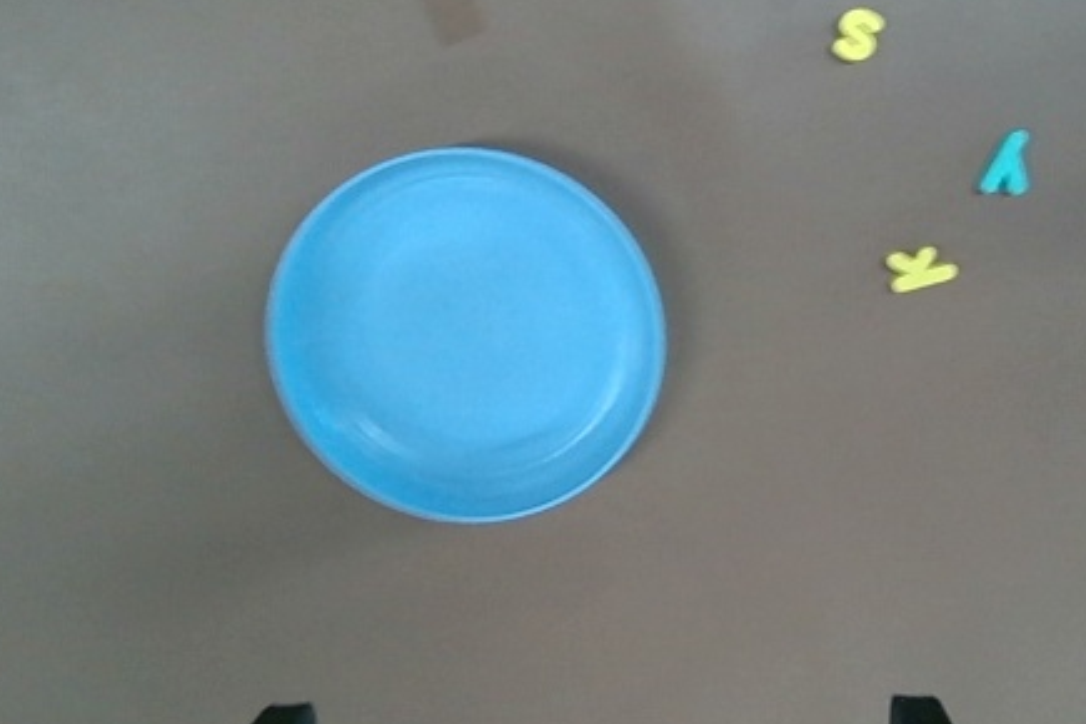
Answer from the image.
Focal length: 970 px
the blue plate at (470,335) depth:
510 mm
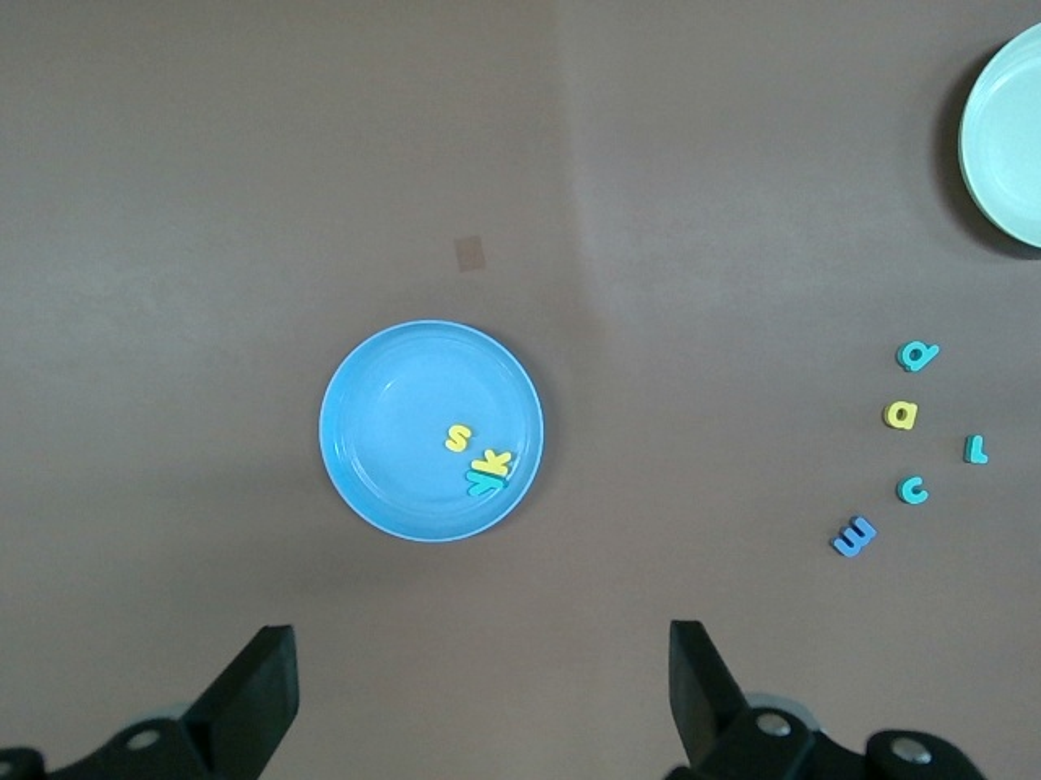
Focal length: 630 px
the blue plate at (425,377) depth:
570 mm
